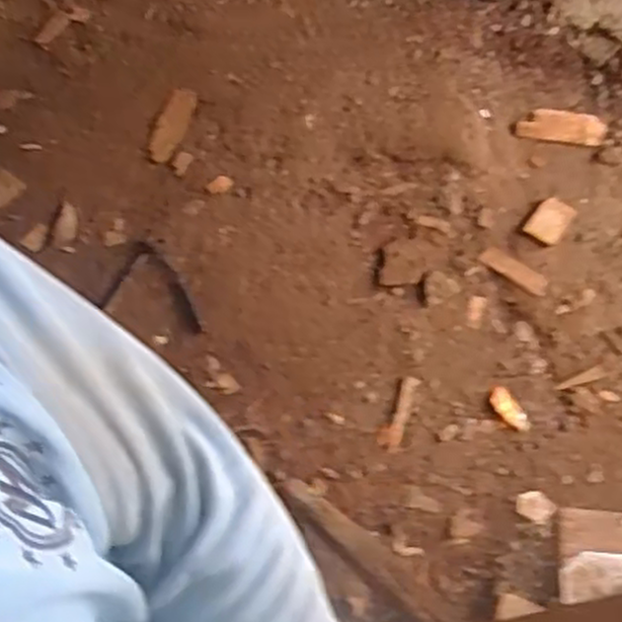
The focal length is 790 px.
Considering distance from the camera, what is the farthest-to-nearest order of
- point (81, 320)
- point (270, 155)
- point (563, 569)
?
point (270, 155)
point (563, 569)
point (81, 320)

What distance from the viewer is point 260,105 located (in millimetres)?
1622

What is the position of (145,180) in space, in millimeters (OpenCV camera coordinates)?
(-338, -267, 1604)

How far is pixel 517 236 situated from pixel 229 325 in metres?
0.595

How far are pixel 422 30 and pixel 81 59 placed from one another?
28.96 inches

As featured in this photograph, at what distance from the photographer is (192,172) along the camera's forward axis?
1.598 meters

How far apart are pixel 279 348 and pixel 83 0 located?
0.916 metres

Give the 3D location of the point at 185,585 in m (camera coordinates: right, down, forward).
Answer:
(-0.063, 0.137, 0.399)

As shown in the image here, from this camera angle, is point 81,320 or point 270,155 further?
point 270,155

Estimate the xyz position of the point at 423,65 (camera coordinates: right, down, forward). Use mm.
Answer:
(232, -508, 1613)

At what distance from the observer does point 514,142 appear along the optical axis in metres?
1.622

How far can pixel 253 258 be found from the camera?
61.07 inches

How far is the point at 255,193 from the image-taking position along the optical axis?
157.3 cm

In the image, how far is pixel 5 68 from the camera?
169.2 centimetres

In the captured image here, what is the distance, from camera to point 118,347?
37.1 centimetres

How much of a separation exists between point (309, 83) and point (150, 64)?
35.1 cm

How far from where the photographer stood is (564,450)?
4.877 ft

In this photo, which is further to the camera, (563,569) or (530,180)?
(530,180)

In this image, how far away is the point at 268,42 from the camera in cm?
167.3

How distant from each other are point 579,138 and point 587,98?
116mm

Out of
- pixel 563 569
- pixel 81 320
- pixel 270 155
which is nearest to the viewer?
pixel 81 320

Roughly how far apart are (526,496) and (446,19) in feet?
3.255
